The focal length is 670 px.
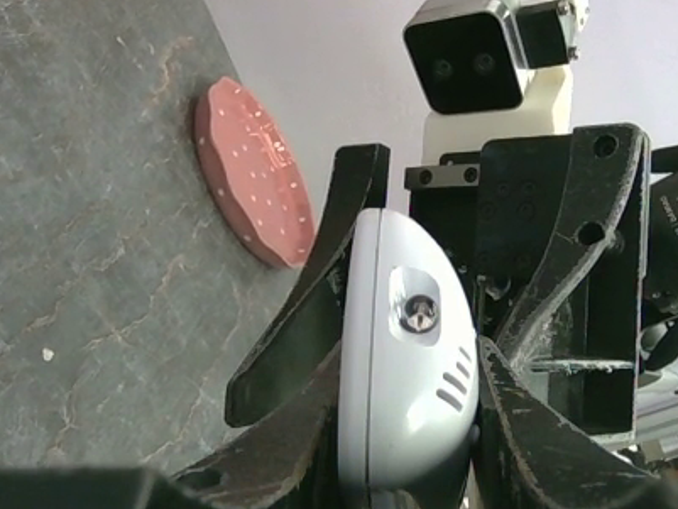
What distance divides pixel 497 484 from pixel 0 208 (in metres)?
0.33

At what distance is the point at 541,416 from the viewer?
0.314ft

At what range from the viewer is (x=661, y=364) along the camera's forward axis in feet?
1.09

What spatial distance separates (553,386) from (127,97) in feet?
1.38

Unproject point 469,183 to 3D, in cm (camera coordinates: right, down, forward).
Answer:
(5.0, -2.7, 25.0)

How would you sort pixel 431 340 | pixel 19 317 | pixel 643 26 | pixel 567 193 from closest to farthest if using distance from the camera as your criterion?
1. pixel 431 340
2. pixel 567 193
3. pixel 19 317
4. pixel 643 26

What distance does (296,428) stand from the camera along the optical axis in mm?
93

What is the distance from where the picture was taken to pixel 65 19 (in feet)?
1.56

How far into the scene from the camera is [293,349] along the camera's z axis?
0.21 m

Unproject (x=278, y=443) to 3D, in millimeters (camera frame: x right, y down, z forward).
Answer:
(-8, 25, 88)

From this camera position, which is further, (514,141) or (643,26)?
(643,26)

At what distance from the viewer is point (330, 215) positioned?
254mm

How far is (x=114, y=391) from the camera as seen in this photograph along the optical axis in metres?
0.38

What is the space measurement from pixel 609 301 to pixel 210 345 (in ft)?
1.12

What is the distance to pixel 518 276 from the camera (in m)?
0.23

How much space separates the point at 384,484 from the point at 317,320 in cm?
13.7

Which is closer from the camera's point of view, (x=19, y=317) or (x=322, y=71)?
(x=19, y=317)

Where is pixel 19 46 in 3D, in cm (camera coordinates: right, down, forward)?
(-18.8, -12.3, 42.1)

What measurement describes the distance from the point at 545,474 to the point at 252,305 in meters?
0.51

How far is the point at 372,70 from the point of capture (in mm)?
769

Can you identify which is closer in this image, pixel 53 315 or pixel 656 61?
pixel 53 315

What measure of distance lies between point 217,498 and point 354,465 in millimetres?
20

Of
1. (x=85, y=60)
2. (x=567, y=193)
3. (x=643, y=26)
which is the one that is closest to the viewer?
(x=567, y=193)
